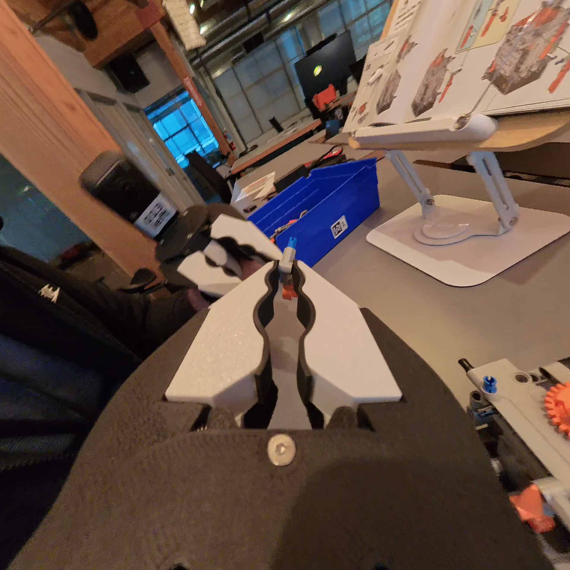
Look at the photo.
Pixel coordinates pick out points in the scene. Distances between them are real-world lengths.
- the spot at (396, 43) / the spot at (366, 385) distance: 472mm.
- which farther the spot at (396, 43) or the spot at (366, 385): The spot at (396, 43).
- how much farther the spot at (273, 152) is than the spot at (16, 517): 1752mm.
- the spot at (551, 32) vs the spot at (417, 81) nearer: The spot at (551, 32).
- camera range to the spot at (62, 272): 358mm.
